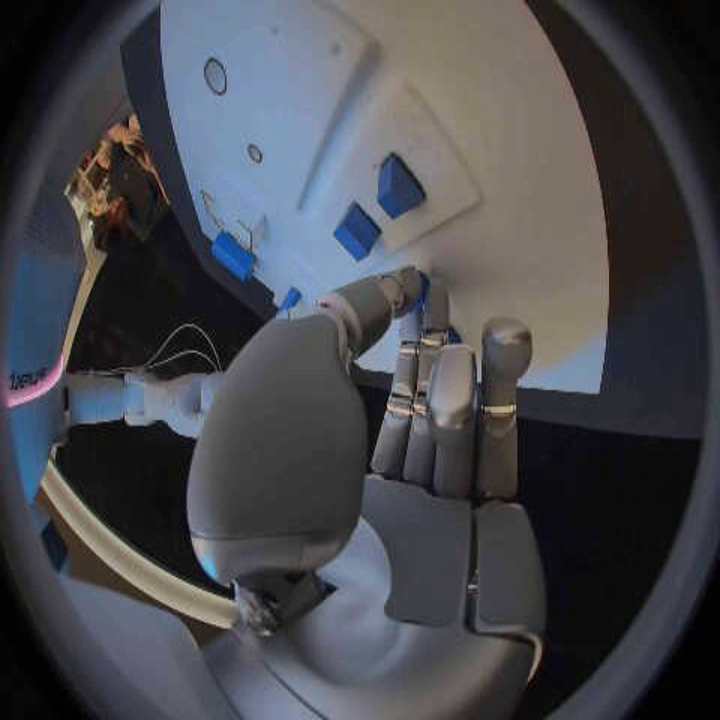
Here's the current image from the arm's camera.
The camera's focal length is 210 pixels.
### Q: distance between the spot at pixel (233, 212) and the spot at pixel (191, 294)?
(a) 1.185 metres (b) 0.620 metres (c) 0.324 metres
b

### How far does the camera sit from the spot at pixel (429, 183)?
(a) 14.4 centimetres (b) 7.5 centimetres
b

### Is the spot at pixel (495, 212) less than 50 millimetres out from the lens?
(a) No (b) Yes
a

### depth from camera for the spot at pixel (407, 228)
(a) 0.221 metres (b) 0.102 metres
b

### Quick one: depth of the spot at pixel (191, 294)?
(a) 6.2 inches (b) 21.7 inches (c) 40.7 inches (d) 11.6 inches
b

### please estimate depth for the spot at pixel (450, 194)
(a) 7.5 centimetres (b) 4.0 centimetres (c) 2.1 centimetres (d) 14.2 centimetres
a

